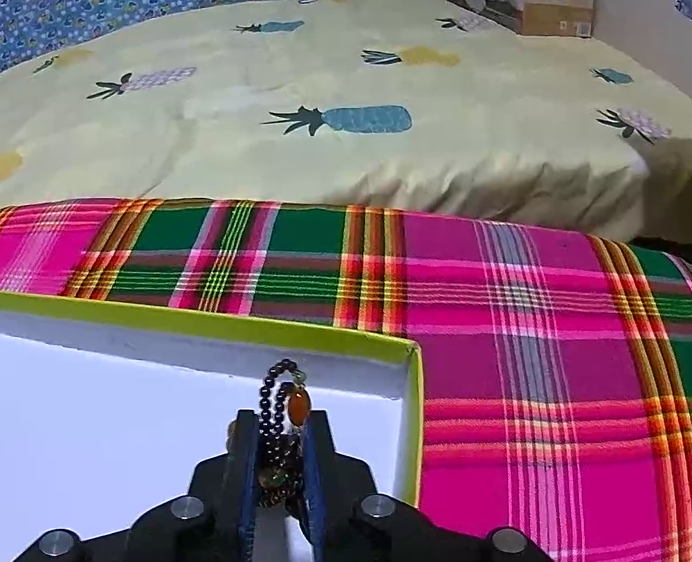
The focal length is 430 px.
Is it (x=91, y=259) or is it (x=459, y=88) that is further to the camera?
(x=459, y=88)

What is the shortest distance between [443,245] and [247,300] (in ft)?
0.328

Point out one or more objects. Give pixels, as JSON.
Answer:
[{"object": "dark bead bracelet", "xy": [281, 427]}]

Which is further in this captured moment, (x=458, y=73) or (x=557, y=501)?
(x=458, y=73)

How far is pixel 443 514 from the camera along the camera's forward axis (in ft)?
0.408

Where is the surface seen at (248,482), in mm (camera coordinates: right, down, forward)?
(-19, 41, 78)

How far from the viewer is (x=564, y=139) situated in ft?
1.552

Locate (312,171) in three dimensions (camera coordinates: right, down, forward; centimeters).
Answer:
(-2.9, -10.1, 38.7)

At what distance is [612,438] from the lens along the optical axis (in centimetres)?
14.0

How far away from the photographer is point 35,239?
219mm

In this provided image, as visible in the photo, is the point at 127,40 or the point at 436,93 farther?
the point at 127,40

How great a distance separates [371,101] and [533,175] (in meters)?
0.227

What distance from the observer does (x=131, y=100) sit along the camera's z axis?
578 millimetres

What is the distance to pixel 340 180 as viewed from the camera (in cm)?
37.6

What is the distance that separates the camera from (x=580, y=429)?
144 mm

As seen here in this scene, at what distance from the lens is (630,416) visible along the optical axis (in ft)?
0.476

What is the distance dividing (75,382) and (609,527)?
0.734ft

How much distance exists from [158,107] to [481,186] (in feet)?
1.478
